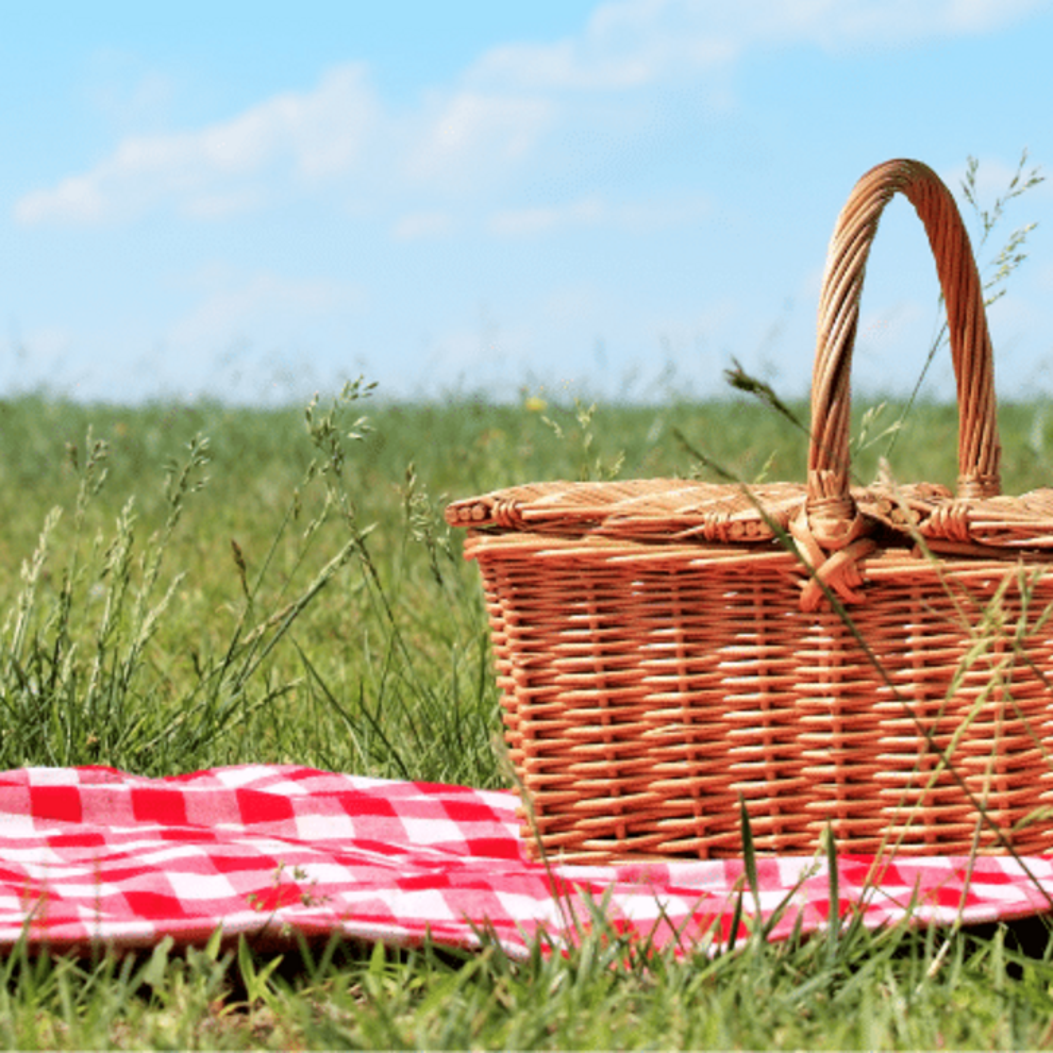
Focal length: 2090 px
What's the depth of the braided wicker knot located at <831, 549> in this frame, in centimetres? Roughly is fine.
approximately 102 cm
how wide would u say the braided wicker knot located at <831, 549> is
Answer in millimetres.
approximately 37 mm
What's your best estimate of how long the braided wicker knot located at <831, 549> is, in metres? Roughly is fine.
approximately 0.06 m
